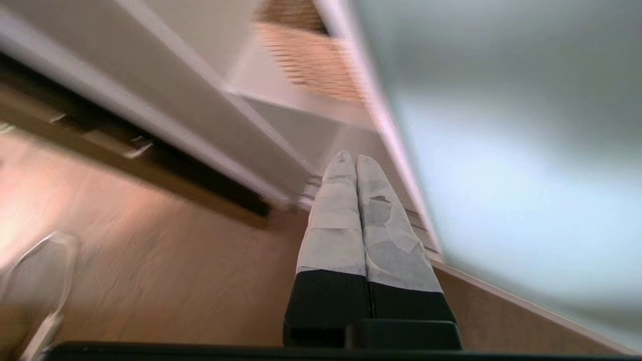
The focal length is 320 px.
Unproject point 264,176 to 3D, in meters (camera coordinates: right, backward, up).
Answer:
(-0.146, -0.811, 0.016)

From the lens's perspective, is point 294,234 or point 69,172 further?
point 69,172

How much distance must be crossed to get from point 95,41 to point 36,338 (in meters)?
1.451

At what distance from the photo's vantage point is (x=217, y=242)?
44.04 inches

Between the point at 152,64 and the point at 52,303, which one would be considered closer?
the point at 152,64

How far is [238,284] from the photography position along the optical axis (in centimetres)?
103.6

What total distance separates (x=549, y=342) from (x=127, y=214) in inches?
57.97

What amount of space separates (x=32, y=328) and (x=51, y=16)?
151.0cm

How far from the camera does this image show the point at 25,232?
1.599 meters

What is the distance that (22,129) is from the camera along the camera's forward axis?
0.485 metres

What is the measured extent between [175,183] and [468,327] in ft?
2.492

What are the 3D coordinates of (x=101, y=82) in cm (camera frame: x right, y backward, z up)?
(-31.6, -45.9, 14.3)

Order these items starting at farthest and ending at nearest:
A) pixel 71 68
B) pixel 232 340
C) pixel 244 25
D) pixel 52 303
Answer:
pixel 52 303
pixel 232 340
pixel 244 25
pixel 71 68

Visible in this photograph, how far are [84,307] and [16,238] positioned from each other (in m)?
0.710

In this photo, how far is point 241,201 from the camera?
101.3 centimetres

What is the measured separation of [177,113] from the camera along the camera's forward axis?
22.33 inches

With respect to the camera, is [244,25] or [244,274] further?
[244,274]

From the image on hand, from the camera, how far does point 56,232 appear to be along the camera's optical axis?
1.501 metres

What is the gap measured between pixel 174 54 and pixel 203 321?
2.773 ft

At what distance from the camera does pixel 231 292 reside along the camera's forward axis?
40.86 inches

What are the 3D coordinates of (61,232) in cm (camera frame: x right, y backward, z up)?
(-120.9, -148.7, -23.0)

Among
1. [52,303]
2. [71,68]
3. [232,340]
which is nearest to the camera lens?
[71,68]

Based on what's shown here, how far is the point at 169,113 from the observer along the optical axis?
0.556m
